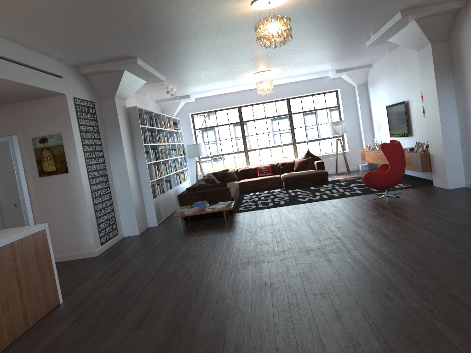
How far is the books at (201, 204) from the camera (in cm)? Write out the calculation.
Edge pixels: (192, 204), (208, 203)
Real size ≈ 32.9 cm
Apparent size = √((208 − 192)² + (204 − 203)²) = 16 px
Focal length ≈ 410 px
Distance = focal length × real size / apparent size = 410 × 32.9 / 16 = 843.1 cm
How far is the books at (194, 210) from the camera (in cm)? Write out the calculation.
Edge pixels: (184, 212), (203, 206)
Real size ≈ 37.9 cm
Apparent size = √((203 − 184)² + (212 − 206)²) = 20 px
Distance = focal length × real size / apparent size = 410 × 37.9 / 20 = 777.0 cm
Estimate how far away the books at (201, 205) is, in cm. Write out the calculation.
Edge pixels: (192, 206), (209, 204)
Real size ≈ 33.6 cm
Apparent size = √((209 − 192)² + (206 − 204)²) = 17 px
Distance = focal length × real size / apparent size = 410 × 33.6 / 17 = 810.4 cm
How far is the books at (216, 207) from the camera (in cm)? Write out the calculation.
Edge pixels: (206, 209), (225, 204)
Real size ≈ 36.9 cm
Apparent size = √((225 − 206)² + (209 − 204)²) = 20 px
Distance = focal length × real size / apparent size = 410 × 36.9 / 20 = 756.5 cm
